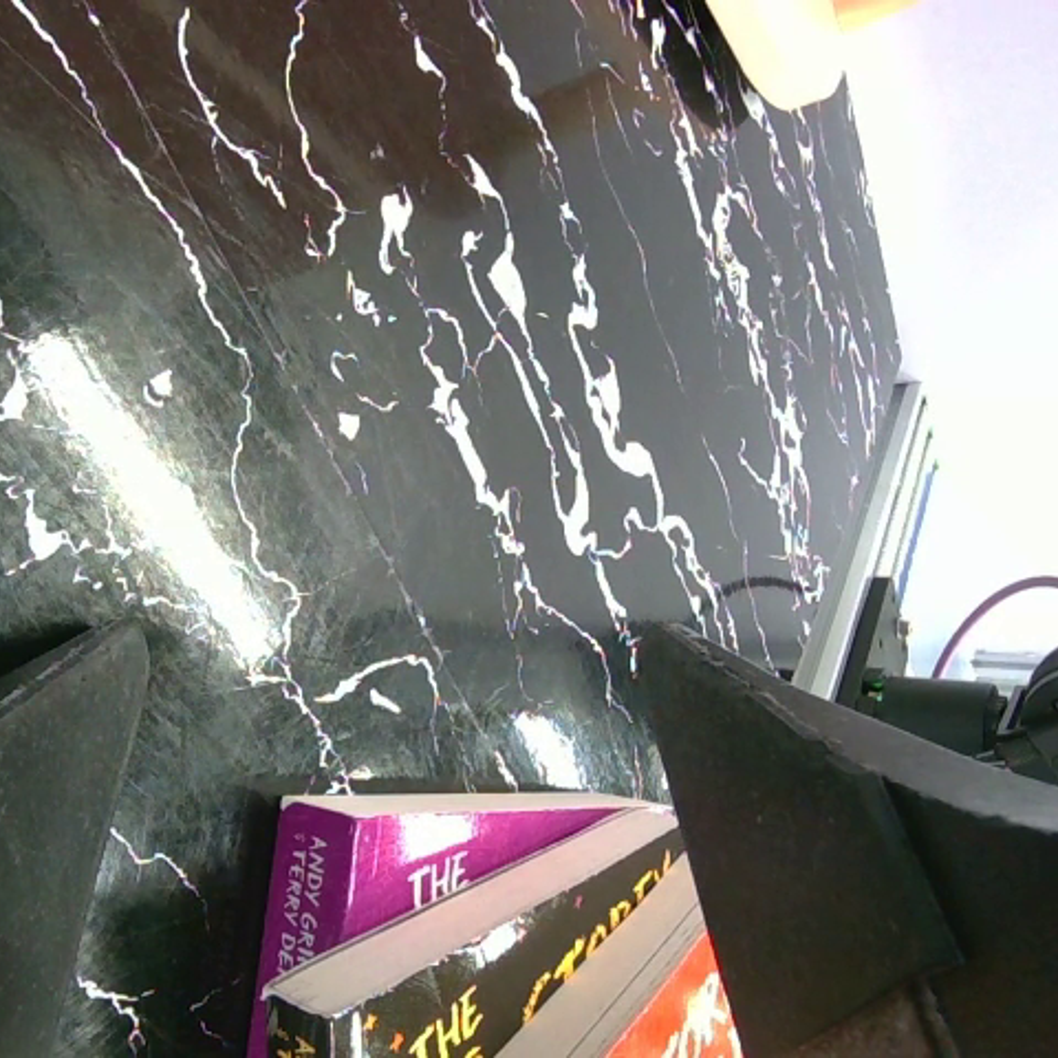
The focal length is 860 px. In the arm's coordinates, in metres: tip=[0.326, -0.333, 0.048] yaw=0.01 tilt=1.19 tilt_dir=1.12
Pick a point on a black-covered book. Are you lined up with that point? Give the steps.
Black-covered book: pixel (441, 981)
Where the gripper would land if lowered straight down: (256, 644)
Error right in the picture ≈ 0.011 m
Error up in the picture ≈ -0.059 m
Picture right, in the arm's axes = (cos(yaw), sin(yaw)) = (cos(0.01), sin(0.01)) = (1.000, 0.010)
Picture up, in the arm's axes = (-sin(yaw), cos(yaw)) = (-0.010, 1.000)
Move = error right × picture right + error up × picture up = 0.011 × (1.000, 0.010) + (-0.059) × (-0.010, 1.000) = (0.012, -0.059) m
New position = tip + move = (0.326, -0.333) + (0.012, -0.059) = (0.338, -0.392) m
Distance to move = √(0.012² + (-0.059)²) = 0.060 m
Lined up (within 0.02 m)? 0.060 ≥ 0.02, so no
